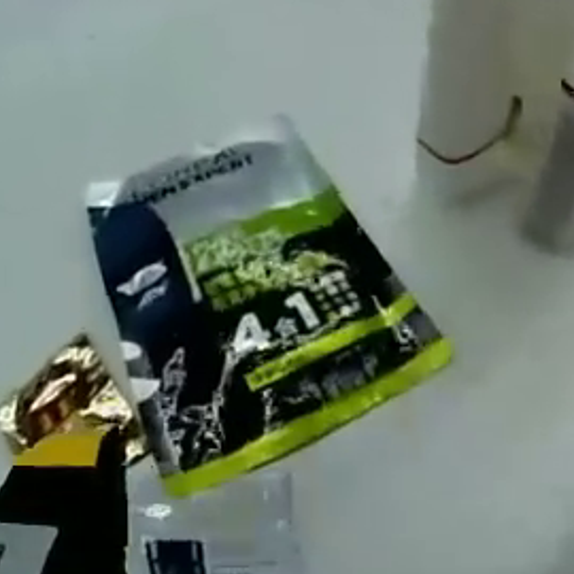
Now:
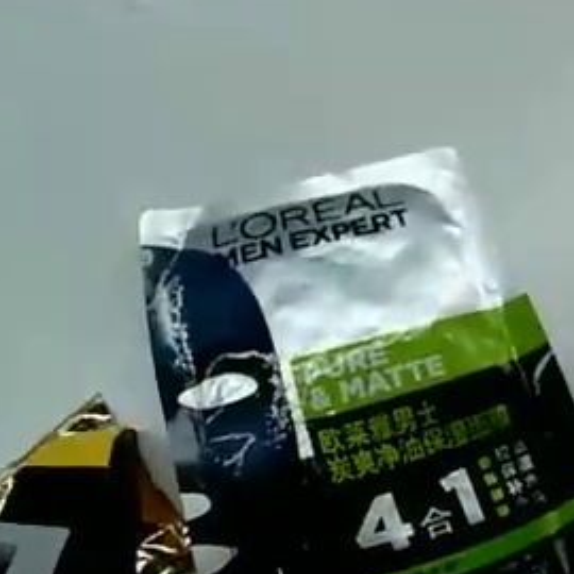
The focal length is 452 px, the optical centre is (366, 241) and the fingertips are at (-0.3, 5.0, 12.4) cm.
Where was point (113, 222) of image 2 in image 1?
[60, 199]
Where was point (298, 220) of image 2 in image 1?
[184, 172]
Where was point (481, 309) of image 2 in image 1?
[306, 198]
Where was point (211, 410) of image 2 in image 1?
[140, 293]
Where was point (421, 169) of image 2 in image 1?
[261, 131]
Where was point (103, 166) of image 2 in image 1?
[49, 170]
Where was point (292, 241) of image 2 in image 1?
[181, 185]
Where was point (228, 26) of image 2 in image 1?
[128, 63]
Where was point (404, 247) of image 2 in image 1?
[252, 175]
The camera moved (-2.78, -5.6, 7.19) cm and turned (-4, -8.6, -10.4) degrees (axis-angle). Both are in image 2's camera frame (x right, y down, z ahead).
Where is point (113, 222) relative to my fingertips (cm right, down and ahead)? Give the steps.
Same point in image 1: (60, 199)
Lens distortion: too large to triangulate
Depth ≈ 15.4 cm
Right of the camera ≈ -9.7 cm
Down from the camera ≈ -0.7 cm
Offset = (right, down, depth) - fingertips = (-9.7, -0.7, 15.4) - (-0.3, 5.0, 12.4) = (-9.4, -5.7, 3.0) cm
Would the fingertips close on that exact spot? no
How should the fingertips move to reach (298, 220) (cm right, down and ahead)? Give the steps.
Same point in image 1: (184, 172)
Lens distortion: too large to triangulate
Depth ≈ 14.9 cm
Right of the camera = (x - centre x) * depth / focal length = (298 - 366) * 14.9 / 452 = -2.2 cm
Down from the camera = (y - centre y) * depth / focal length = (220 - 241) * 14.9 / 452 = -0.7 cm
Offset = (right, down, depth) - fingertips = (-2.2, -0.7, 14.9) - (-0.3, 5.0, 12.4) = (-1.9, -5.7, 2.5) cm
Would the fingertips close on that exact spot? no
